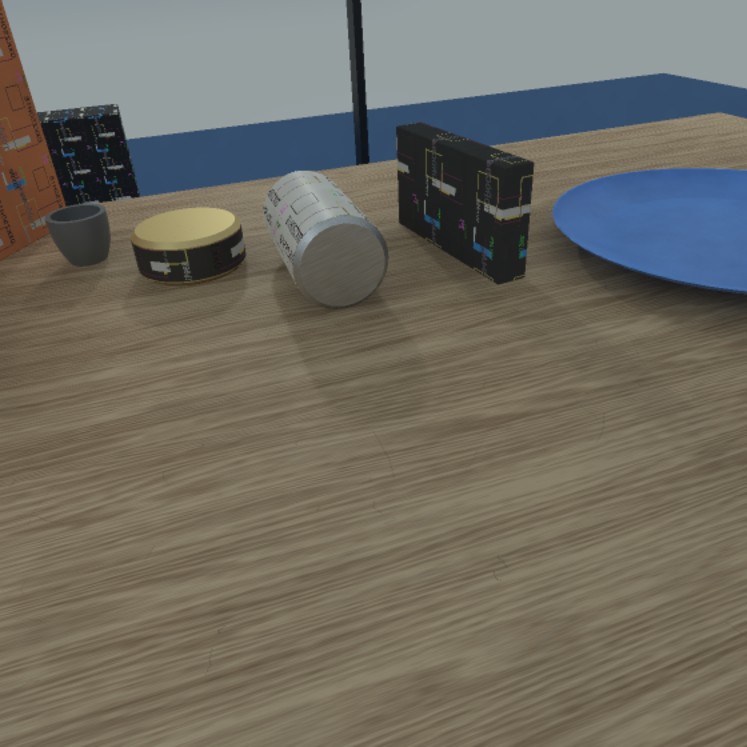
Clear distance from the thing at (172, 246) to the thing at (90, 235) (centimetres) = 3.2 cm
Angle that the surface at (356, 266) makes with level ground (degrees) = 90°
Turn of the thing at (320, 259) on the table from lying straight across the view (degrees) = 72°
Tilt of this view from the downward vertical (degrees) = 57°
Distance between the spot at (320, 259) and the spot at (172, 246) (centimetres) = 12.7 cm
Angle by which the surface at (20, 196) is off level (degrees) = 90°
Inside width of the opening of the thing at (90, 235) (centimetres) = 3.9 cm
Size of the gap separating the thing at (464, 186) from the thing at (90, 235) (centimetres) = 24.5 cm
